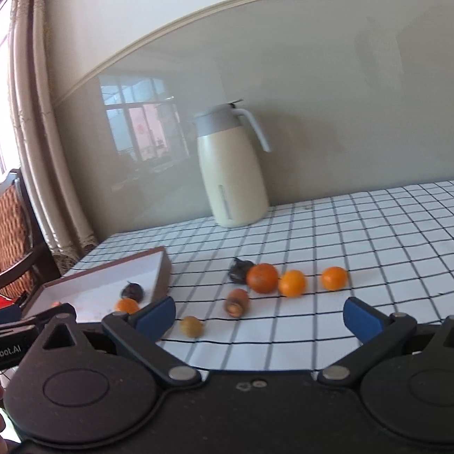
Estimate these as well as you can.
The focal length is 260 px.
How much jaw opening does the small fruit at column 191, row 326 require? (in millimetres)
around 32 millimetres
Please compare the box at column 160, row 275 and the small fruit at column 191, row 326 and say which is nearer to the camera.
the small fruit
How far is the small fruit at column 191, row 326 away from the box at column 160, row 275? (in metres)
around 0.13 metres
